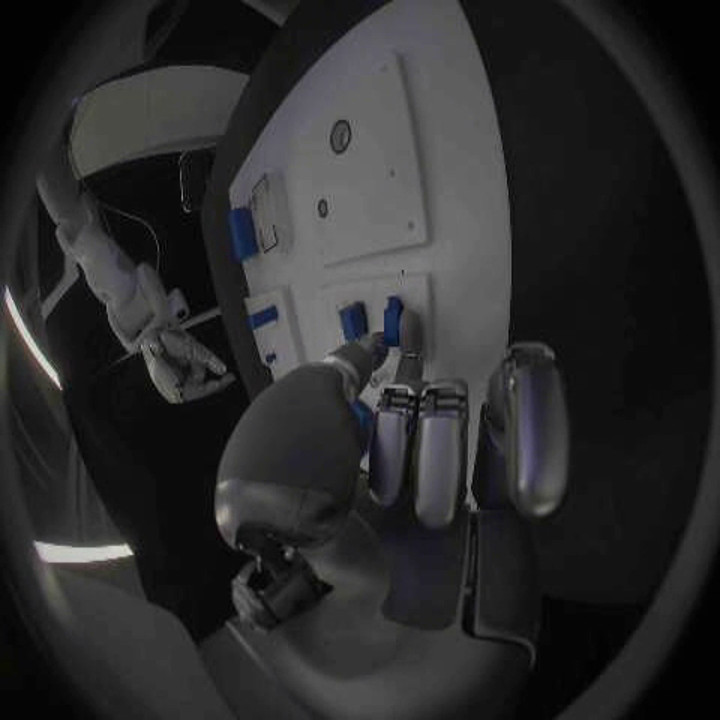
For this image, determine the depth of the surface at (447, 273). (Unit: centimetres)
The surface at (447, 273) sits about 12 cm away.

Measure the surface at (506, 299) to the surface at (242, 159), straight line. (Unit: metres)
About 0.38 m, straight-line.

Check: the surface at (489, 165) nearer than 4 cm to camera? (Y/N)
N

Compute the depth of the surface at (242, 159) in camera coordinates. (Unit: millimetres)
Maybe 230 mm.

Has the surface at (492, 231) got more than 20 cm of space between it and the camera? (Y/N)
N

